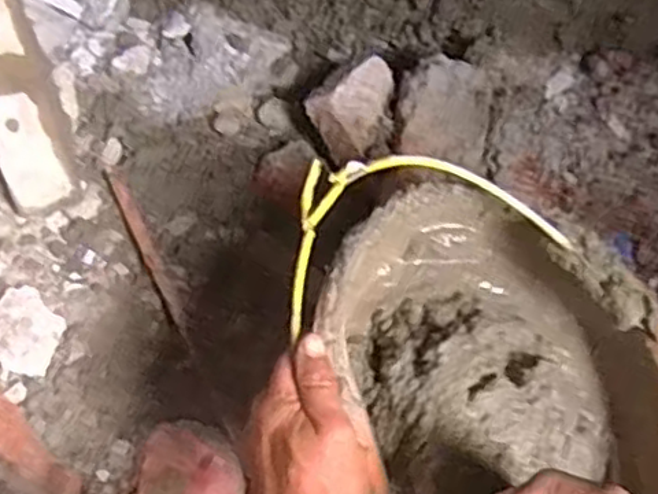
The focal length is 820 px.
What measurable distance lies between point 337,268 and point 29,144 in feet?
0.945

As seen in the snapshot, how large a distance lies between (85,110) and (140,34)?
109 mm

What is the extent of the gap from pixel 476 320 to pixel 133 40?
18.10 inches

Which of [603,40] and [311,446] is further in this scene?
[603,40]

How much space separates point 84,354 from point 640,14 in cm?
58.5

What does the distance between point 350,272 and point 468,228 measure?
0.110 m

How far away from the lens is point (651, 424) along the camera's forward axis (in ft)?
1.784

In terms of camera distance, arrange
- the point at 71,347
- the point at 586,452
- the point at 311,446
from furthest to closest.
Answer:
1. the point at 71,347
2. the point at 586,452
3. the point at 311,446

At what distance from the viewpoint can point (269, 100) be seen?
0.799m

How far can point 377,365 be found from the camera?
551 millimetres

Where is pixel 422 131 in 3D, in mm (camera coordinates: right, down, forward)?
(81, -100, 719)

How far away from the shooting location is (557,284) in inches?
23.65

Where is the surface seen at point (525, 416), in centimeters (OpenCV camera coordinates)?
(12.5, 10.8, 53.6)

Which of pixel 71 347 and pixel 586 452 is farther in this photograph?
pixel 71 347

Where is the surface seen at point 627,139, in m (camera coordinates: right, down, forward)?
(0.269, -0.097, 0.764)

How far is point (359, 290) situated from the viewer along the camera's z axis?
1.914 ft

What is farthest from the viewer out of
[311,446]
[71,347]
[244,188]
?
[244,188]

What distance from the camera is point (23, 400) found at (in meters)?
0.661

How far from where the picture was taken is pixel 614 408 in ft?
1.894

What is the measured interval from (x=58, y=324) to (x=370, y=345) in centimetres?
28.0

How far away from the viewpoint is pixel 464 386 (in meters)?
0.525

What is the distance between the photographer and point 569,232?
55.4 cm

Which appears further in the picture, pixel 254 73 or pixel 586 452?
pixel 254 73
